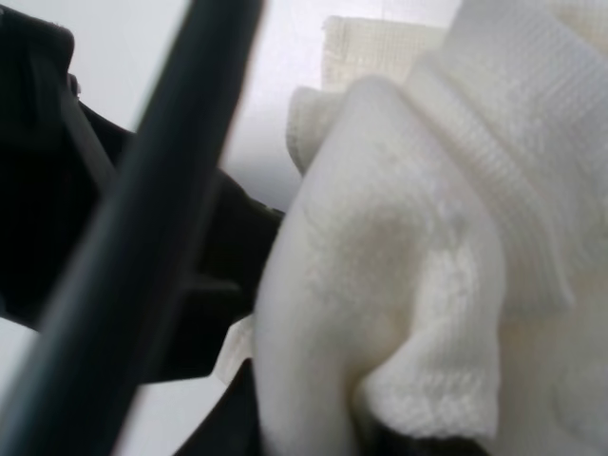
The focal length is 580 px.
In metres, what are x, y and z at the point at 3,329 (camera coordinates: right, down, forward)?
(-0.176, 0.057, 0.339)

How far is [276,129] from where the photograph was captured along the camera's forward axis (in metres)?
0.21

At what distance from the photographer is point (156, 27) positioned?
10.06 inches

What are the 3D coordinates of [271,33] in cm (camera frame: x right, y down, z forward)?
(-1.3, -7.3, 21.6)

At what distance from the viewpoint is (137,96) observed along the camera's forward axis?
0.868ft

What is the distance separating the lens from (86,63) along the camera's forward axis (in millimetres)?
289

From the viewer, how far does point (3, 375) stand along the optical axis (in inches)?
13.26

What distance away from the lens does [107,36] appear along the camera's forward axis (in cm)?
27.9

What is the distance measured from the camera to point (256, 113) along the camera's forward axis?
0.723 feet

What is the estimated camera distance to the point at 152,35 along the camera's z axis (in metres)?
0.26

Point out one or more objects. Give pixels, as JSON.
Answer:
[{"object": "gathered towel", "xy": [399, 286]}]

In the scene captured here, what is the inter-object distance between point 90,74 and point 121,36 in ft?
0.09

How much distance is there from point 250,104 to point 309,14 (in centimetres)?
4.0
